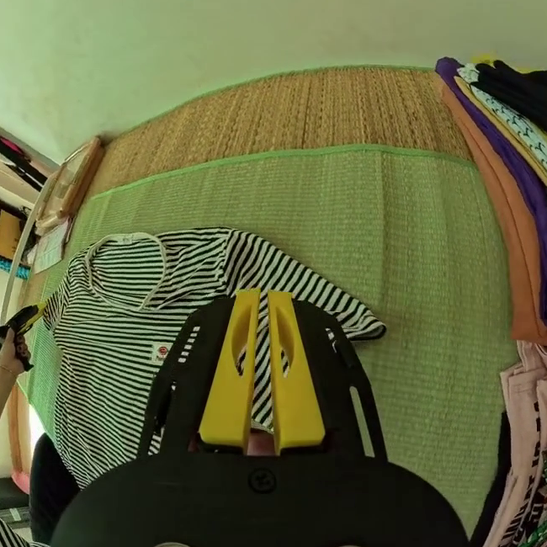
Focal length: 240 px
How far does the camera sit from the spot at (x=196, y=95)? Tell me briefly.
Roughly 0.583 m from the viewpoint.
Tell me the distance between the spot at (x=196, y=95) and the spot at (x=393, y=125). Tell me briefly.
Roughly 0.572 m in a straight line.
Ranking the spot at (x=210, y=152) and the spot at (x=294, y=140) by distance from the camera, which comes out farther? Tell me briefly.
My answer is the spot at (x=210, y=152).
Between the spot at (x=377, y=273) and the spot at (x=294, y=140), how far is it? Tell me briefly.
Straight line: 0.287 m.
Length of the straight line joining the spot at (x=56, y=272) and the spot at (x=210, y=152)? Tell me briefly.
That's roughly 0.706 m.
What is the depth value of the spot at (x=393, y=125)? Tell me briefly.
I'd say 0.344 m.
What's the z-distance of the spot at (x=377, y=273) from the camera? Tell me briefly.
The camera is 0.278 m from the spot at (x=377, y=273).
